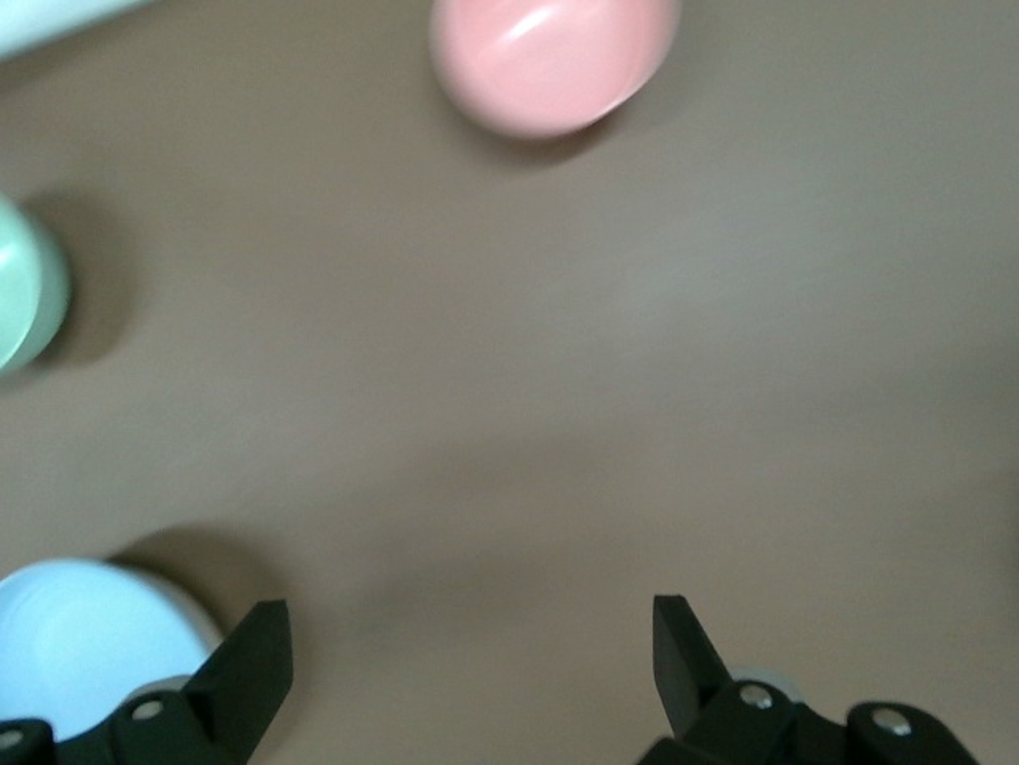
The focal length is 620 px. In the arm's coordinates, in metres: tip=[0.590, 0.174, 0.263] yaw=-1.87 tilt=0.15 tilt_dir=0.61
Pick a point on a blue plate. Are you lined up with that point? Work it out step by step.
Blue plate: at (78, 643)
Spot straight below the gripper: (542, 462)
Offset right in the image ≈ -0.318 m
Offset up in the image ≈ -0.121 m
Image right, in the arm's axes = (cos(yaw), sin(yaw)) = (cos(-1.87), sin(-1.87)) = (-0.295, -0.956)
Image up, in the arm's axes = (-sin(yaw), cos(yaw)) = (0.956, -0.295)
Move = offset right × image right + offset up × image up = -0.318 × (-0.295, -0.956) + (-0.121) × (0.956, -0.295) = (-0.022, 0.340) m
Goal = tip + move = (0.590, 0.174) + (-0.022, 0.340) = (0.568, 0.514) m
Length of the move = √((-0.022)² + 0.340²) = 0.341 m
Lined up (within 0.02 m)? 0.341 ≥ 0.02, so no
